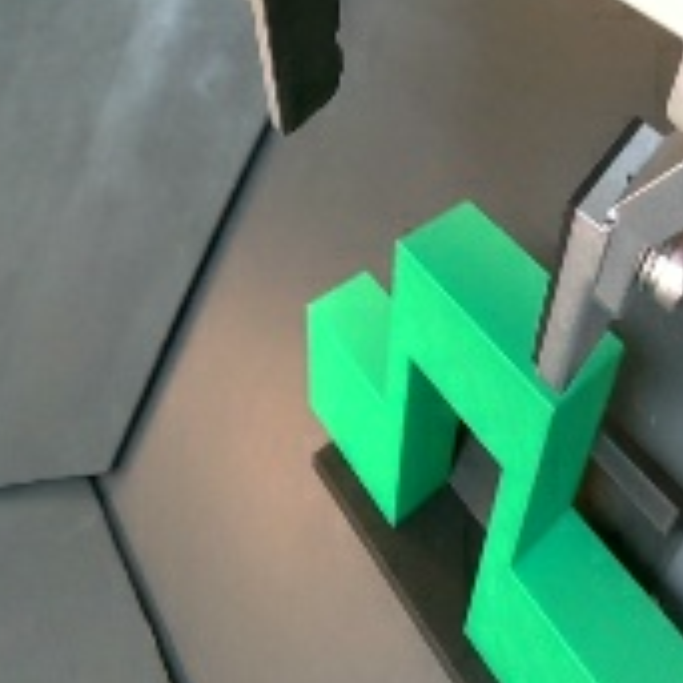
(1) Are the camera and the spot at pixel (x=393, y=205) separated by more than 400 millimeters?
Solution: no
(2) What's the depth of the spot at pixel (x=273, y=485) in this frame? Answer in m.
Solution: 0.329
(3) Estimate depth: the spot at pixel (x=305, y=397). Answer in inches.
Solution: 12.7
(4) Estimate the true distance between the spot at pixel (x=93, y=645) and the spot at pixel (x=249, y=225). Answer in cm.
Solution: 19.9
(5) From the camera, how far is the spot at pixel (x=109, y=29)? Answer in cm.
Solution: 35.0
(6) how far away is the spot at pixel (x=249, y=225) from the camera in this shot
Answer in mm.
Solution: 364
